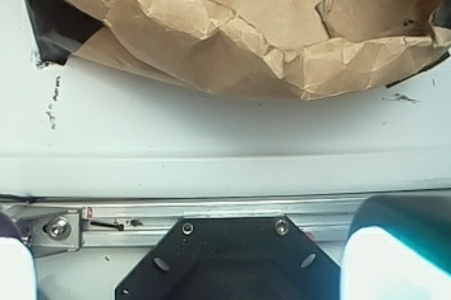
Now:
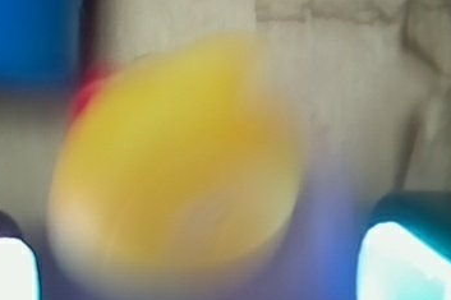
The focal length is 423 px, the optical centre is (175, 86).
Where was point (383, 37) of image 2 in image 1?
out of view
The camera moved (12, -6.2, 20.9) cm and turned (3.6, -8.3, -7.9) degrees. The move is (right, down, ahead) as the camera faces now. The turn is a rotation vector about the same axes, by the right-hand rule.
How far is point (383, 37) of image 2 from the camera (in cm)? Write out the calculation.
Match in image 1: out of view, so can't triangulate
Depth by eye ~ 6.6 cm
